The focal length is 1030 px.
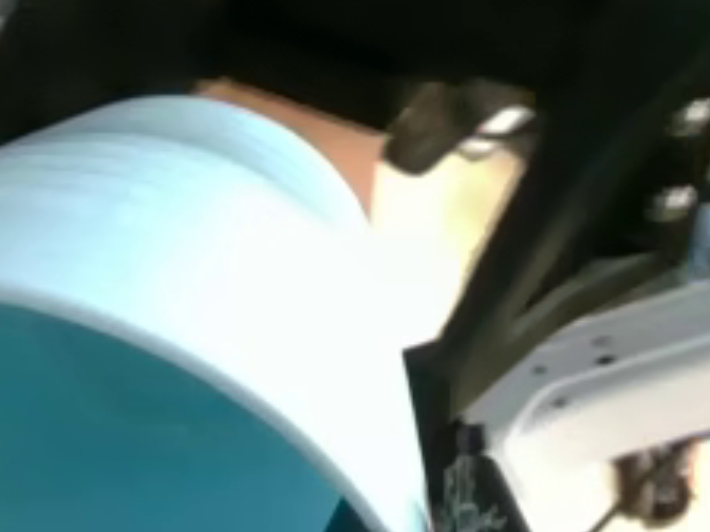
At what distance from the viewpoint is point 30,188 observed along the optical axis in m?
0.09

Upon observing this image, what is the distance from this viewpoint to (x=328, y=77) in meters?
0.23

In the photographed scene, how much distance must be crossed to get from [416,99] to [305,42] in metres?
0.03

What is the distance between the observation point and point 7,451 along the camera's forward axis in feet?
0.46

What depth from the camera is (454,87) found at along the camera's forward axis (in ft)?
0.74

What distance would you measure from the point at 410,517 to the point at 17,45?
142 mm

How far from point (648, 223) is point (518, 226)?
4.2cm

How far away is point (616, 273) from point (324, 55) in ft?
0.27

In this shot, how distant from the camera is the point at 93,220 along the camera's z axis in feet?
0.29

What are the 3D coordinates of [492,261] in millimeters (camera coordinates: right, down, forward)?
(21, -1, 152)

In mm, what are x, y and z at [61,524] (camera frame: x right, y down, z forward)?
(-37, 33, 140)

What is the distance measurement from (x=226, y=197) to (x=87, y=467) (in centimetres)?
5.8

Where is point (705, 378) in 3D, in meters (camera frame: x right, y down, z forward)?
(0.146, 0.046, 0.426)

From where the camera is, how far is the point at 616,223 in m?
0.18

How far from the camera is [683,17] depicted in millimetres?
156

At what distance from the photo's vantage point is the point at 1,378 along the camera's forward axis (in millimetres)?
141

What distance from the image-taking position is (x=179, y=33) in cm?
22.4
